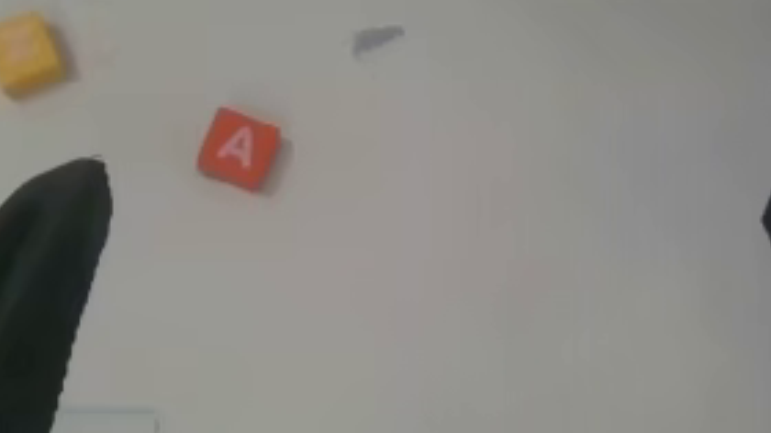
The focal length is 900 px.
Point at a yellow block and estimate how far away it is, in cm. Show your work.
Location: (17, 42)
Opposite edges: (10, 21), (36, 90)
Size in the image = sqrt((36 - 10)**2 + (90 - 21)**2) = 74 px
Real size ~ 3.4 cm
Depth = focal length * real size / size in the image = 900 * 3.4 / 74 = 41.4 cm
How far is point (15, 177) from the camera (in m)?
0.408
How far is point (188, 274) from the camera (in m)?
0.407
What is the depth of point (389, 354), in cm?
40.8
